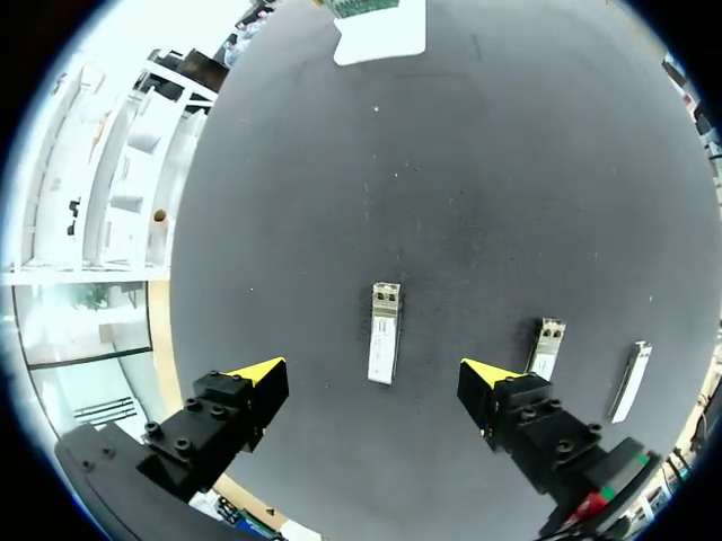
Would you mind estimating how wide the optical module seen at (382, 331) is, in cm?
1.6cm
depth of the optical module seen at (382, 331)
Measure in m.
0.128m
